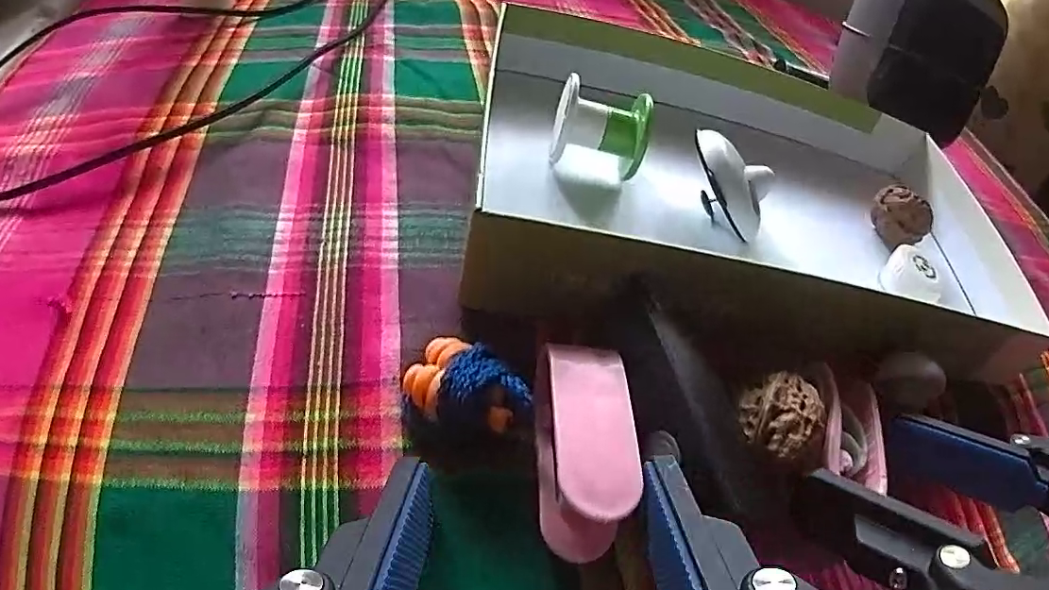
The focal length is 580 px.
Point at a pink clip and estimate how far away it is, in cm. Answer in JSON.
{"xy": [583, 417], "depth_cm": 12.0}
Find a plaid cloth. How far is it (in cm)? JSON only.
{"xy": [91, 400], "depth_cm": 11.9}
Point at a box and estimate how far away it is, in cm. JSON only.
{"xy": [552, 239], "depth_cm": 13.8}
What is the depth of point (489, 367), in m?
0.130
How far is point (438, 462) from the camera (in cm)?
13.3
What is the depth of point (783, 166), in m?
0.252
